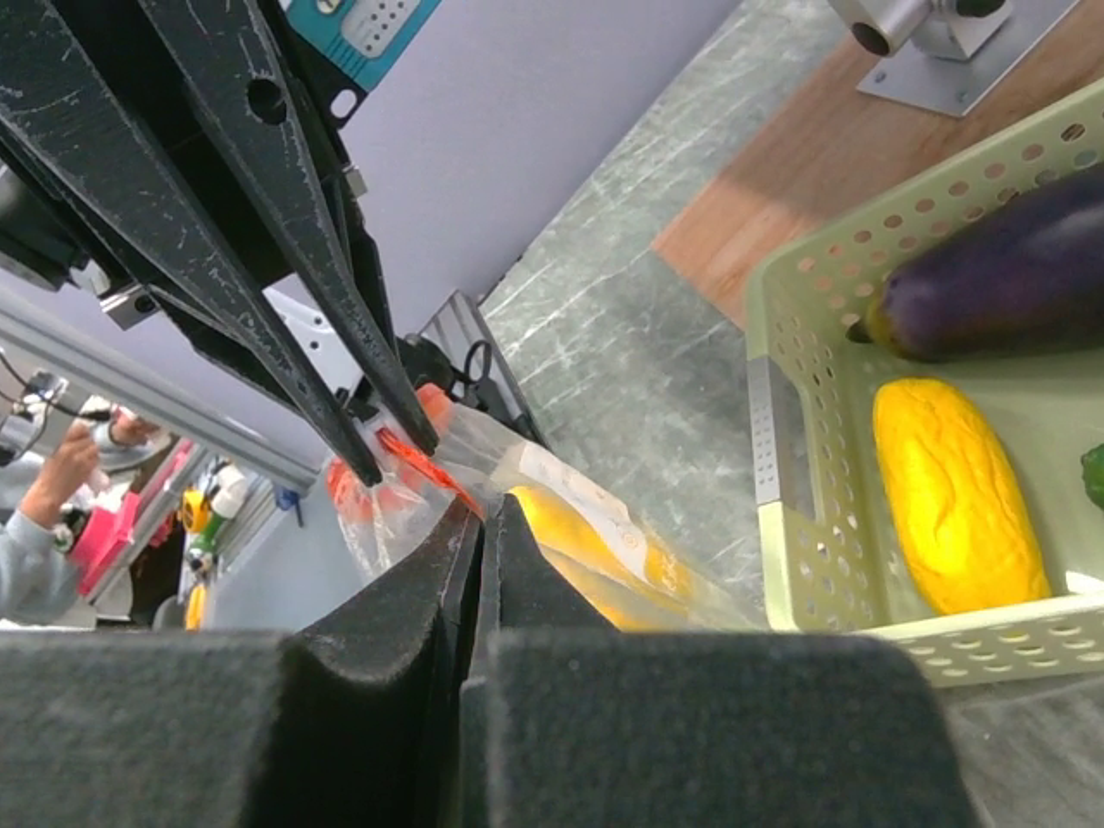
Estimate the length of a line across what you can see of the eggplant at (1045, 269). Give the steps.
True size ≈ 6.8 cm
Endpoints: (1031, 189), (1060, 351)
Size in pixels = √((1060 − 1031)² + (351 − 189)²) = 165 px
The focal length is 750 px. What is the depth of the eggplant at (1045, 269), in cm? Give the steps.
Depth = focal length × true size ÷ size in pixels = 750 × 6.8 ÷ 165 = 30.9 cm
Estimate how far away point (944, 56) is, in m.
0.455
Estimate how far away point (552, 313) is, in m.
0.693
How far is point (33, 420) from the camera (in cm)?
94.9
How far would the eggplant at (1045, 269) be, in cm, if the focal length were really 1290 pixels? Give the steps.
Depth = focal length × true size ÷ size in pixels = 1290 × 6.8 ÷ 165 = 53.2 cm
